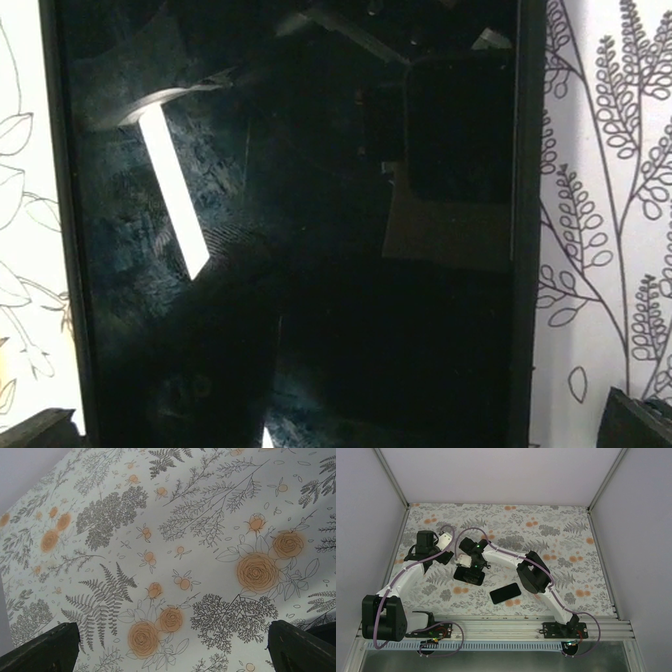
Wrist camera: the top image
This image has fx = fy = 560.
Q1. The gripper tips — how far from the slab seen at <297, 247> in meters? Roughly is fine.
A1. 0.03

